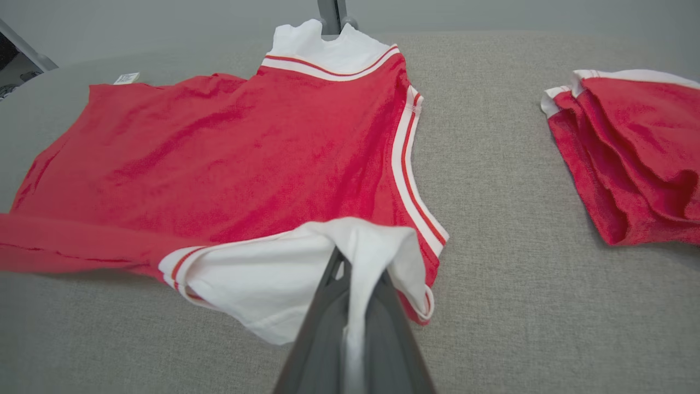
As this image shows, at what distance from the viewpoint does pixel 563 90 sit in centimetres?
22.8

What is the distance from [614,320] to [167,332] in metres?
0.300

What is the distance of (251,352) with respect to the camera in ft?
0.590

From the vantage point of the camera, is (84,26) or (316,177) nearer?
(316,177)

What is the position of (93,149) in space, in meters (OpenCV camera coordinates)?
(-0.287, -0.055, 0.294)

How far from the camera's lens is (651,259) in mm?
173

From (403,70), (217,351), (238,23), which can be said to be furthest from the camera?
(238,23)

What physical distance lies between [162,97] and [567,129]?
411 mm

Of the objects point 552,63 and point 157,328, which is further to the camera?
point 552,63

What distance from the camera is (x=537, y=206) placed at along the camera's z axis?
199 millimetres

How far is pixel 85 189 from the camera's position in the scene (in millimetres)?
266

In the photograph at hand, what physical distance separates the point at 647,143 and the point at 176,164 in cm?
38.2

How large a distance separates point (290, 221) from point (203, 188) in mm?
95

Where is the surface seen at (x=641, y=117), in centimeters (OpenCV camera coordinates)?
(21.1, -5.8, 18.3)

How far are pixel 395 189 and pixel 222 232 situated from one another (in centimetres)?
14.3

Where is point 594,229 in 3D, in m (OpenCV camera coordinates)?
(0.174, 0.022, 0.186)

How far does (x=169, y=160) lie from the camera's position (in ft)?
0.882

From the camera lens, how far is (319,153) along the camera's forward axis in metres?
0.242

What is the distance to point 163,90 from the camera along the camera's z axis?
1.040 ft

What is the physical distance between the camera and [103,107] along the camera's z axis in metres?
0.322

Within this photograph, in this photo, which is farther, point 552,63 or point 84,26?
point 84,26

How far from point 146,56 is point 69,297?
0.414 meters

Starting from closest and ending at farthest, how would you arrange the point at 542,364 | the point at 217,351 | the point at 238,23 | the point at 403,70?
the point at 542,364 < the point at 217,351 < the point at 403,70 < the point at 238,23
